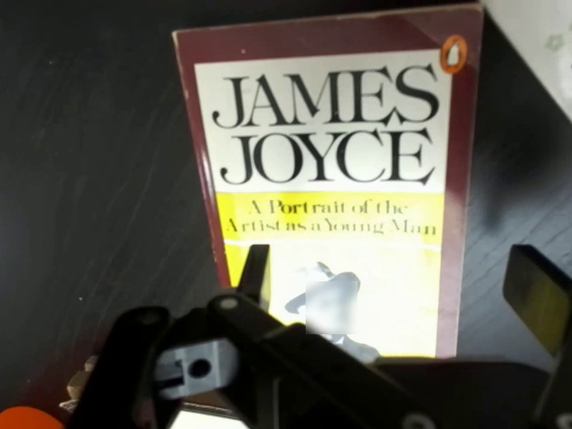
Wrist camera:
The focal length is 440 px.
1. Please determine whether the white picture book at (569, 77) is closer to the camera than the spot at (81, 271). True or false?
true
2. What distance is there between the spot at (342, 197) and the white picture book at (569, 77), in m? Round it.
0.09 m
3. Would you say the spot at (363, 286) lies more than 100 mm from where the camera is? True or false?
true
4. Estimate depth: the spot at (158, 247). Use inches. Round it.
9 in
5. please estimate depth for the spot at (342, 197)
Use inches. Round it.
7 in
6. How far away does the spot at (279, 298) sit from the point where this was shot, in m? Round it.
0.20 m
